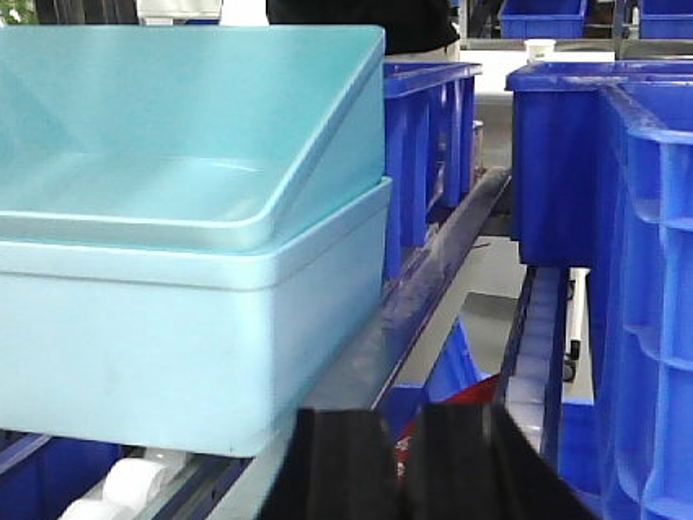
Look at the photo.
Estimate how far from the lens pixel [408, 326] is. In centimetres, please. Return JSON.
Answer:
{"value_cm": 52.3}
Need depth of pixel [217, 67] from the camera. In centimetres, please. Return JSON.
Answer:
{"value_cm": 57.6}
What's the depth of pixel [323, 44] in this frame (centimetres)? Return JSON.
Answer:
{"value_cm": 54.7}
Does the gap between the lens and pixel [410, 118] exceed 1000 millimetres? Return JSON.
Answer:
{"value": false}
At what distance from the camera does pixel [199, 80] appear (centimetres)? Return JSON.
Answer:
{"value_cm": 58.3}
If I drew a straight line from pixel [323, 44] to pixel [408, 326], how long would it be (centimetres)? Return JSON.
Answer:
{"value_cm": 19.9}
